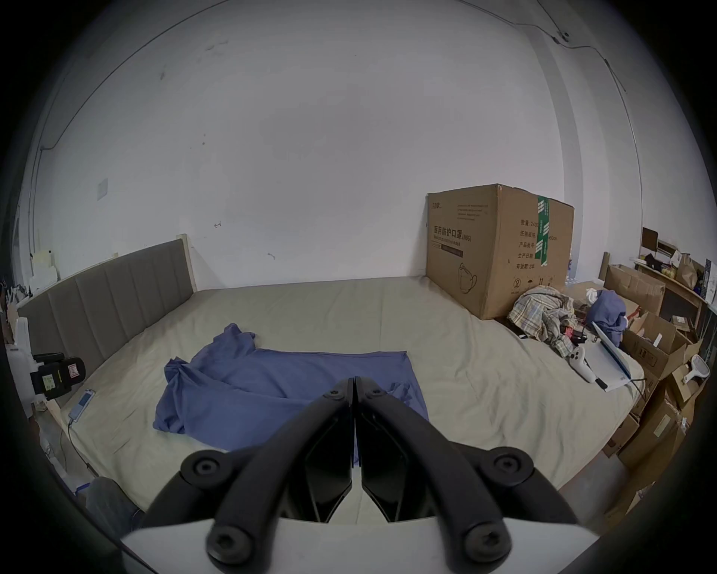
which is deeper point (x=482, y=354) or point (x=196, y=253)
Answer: point (x=196, y=253)
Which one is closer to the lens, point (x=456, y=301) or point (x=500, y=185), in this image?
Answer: point (x=500, y=185)
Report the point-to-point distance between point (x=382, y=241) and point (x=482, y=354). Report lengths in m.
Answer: around 0.854 metres
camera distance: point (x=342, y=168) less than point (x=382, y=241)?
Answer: yes
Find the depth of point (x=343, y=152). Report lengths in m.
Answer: around 1.012 metres
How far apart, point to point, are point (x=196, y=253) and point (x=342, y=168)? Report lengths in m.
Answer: around 1.046 metres
